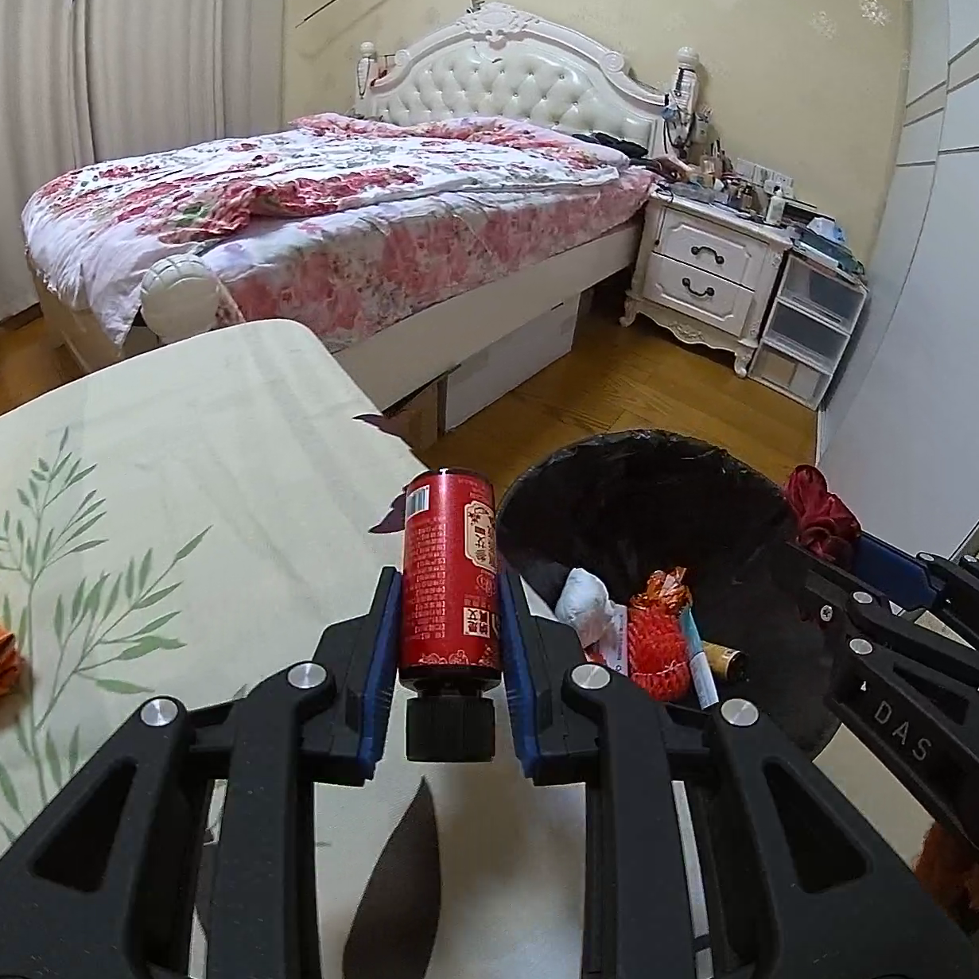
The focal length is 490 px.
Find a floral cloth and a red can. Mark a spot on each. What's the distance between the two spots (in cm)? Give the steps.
Floral cloth: pixel (334, 224), depth: about 62.4 cm
Red can: pixel (449, 658), depth: about 9.6 cm
Difference in the image plane: about 41.4 cm
Depth difference = 62.4 - 9.6 = 52.8 cm
Straight-line distance = sqrt(difference in the image plane^2 + depth difference^2) = sqrt(41.4^2 + 52.8^2) = 67.1 cm
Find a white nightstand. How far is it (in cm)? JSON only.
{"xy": [705, 278], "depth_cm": 146.8}
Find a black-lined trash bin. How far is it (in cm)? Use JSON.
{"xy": [631, 504], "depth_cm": 38.0}
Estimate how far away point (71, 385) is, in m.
0.269
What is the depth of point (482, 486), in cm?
12.2
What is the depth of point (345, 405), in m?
0.266
